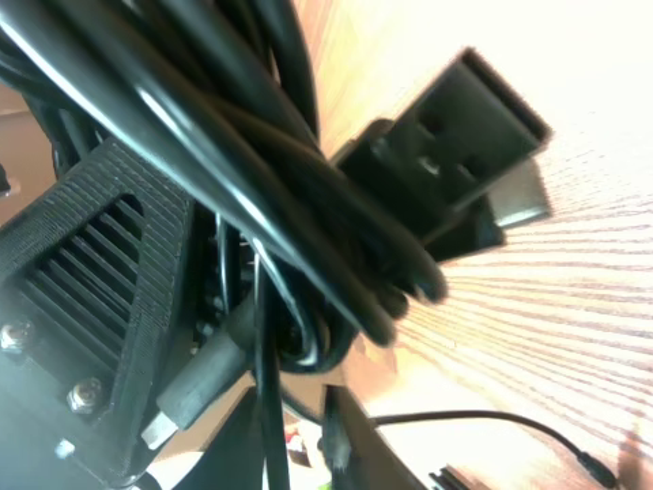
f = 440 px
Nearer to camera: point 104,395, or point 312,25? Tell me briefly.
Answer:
point 104,395
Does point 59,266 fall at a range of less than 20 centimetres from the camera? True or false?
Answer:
true
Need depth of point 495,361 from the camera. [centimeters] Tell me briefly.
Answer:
About 31.6 centimetres.
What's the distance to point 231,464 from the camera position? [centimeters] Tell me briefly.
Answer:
Somewhere near 6.0 centimetres.
